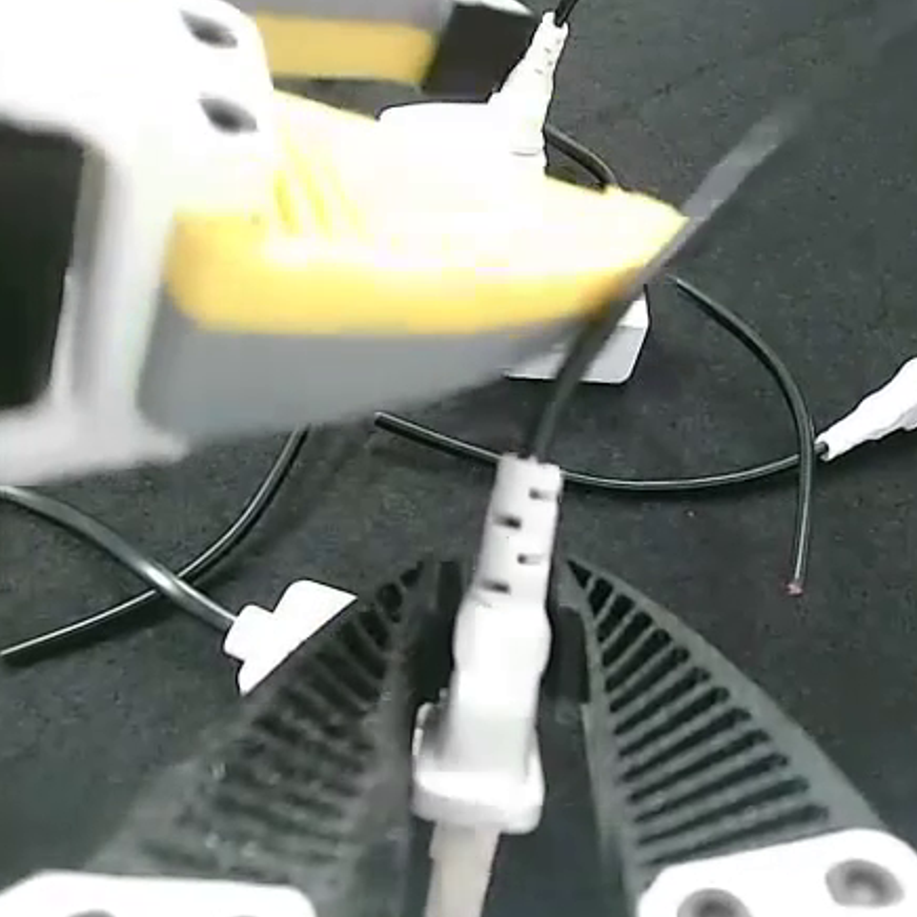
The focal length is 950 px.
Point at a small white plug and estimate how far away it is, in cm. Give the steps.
Pixel: (901, 406)
Edges: (877, 390), (910, 430)
Apparent span = √((910 − 877)² + (430 − 390)²) = 52 px
True span ≈ 1.5 cm
Depth = focal length × true span / apparent span = 950 × 1.5 / 52 = 27.4 cm
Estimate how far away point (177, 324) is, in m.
0.077
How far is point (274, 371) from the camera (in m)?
0.083
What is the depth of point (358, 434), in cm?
25.7
